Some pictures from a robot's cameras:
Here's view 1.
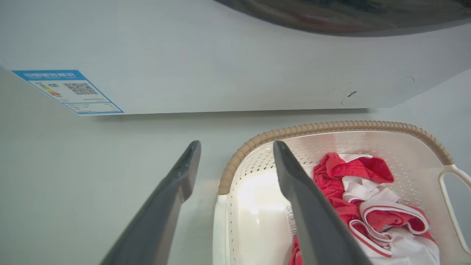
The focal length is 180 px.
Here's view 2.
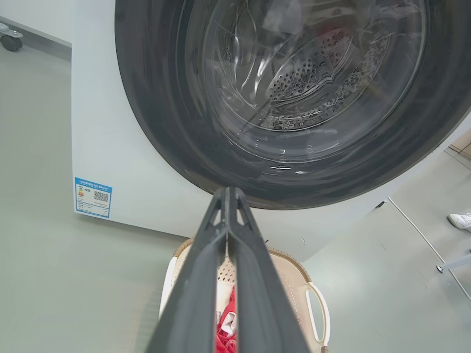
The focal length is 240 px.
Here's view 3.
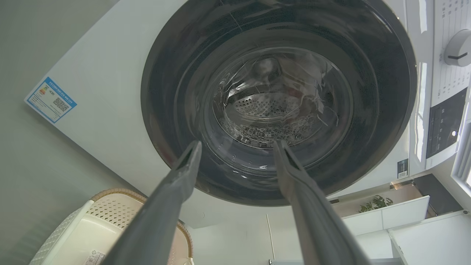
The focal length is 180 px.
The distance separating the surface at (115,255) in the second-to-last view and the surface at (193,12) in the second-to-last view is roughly four hundred fifty-two millimetres.
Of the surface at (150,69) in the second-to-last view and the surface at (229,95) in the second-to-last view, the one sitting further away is the surface at (229,95) in the second-to-last view.
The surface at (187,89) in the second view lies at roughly three hundred fifty-nine millimetres from the camera.
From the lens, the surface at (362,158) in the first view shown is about two hundred sixty-six millimetres away.
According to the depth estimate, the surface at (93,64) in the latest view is three hundred thirty-one millimetres from the camera.
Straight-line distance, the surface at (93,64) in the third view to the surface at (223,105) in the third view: two hundred sixty-two millimetres.
